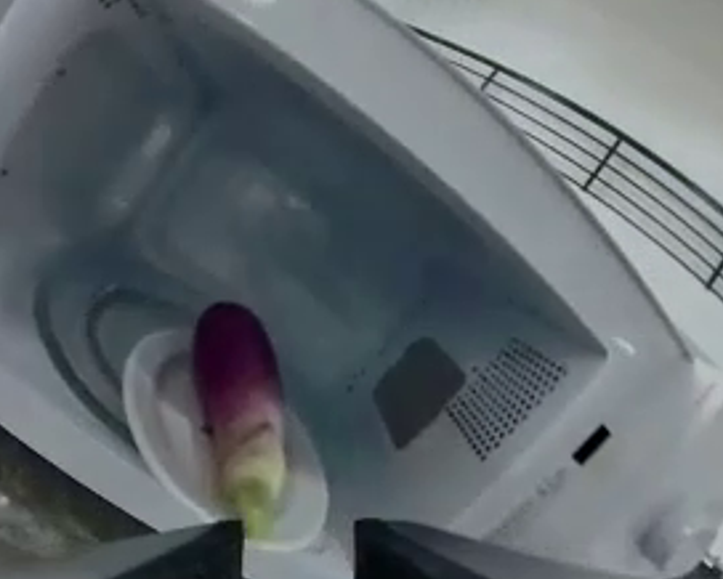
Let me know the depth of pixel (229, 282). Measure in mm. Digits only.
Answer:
406
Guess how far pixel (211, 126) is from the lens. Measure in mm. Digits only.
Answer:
369
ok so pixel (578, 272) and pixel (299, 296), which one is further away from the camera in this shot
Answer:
pixel (299, 296)
